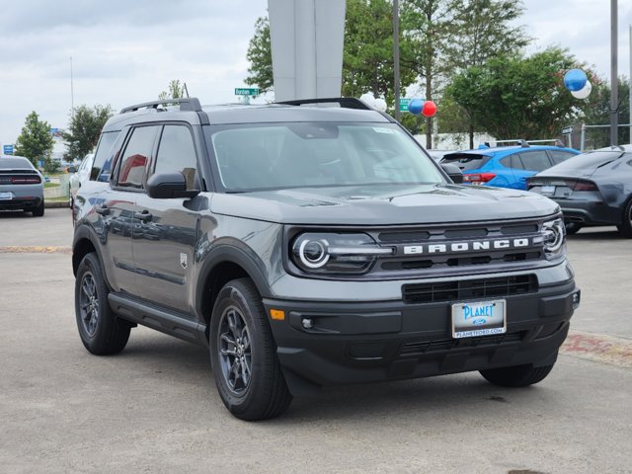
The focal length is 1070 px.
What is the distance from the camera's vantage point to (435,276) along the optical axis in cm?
538

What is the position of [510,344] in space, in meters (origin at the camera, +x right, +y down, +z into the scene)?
(1.02, 0.56, 5.64)

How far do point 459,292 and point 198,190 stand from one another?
6.13 feet

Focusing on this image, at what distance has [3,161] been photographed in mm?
28109

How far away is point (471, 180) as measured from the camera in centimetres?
1936

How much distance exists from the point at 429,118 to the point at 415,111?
93.4ft

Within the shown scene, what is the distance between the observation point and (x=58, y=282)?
12680mm

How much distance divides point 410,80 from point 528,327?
65949 mm

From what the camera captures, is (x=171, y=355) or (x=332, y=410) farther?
(x=171, y=355)

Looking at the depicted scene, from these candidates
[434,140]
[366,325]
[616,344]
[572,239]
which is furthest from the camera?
[434,140]

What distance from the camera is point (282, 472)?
189 inches

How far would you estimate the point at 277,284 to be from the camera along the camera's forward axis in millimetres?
5395

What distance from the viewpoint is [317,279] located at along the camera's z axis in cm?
533

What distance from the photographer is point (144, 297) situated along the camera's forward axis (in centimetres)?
717

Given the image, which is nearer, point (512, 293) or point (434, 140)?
point (512, 293)

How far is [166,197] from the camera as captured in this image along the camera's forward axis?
20.9ft

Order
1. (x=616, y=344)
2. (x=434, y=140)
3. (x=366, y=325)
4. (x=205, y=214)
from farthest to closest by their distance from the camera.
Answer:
(x=434, y=140)
(x=616, y=344)
(x=205, y=214)
(x=366, y=325)

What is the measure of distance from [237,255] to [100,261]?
8.46 ft

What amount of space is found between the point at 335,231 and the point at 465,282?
28.2 inches

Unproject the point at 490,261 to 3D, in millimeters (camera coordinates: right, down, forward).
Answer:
(910, 126, 5605)

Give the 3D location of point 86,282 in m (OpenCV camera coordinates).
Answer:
(-1.80, 0.36, 8.39)

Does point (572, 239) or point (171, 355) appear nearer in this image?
point (171, 355)

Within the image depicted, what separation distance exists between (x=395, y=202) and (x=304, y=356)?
95cm
